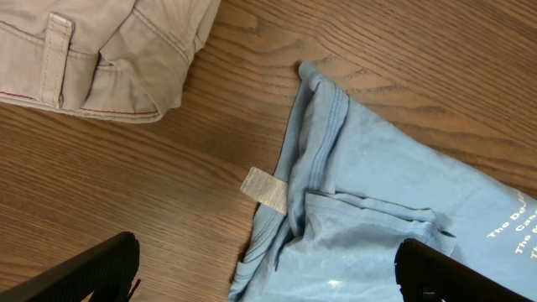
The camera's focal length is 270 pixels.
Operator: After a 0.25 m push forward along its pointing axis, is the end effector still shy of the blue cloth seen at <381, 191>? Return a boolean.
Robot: False
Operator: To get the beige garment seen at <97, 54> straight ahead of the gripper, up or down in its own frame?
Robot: up
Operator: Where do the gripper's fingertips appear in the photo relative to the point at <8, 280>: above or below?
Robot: Above
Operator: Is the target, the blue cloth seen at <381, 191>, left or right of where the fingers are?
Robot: right
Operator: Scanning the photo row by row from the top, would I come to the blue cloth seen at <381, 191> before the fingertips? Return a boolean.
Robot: True
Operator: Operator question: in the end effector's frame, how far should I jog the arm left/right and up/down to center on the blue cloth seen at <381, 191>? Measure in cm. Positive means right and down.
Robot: [10.3, 7.0]
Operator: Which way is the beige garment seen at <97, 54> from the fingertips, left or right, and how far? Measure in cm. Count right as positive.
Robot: -10.5
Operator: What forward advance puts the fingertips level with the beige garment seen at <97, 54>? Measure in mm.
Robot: 105
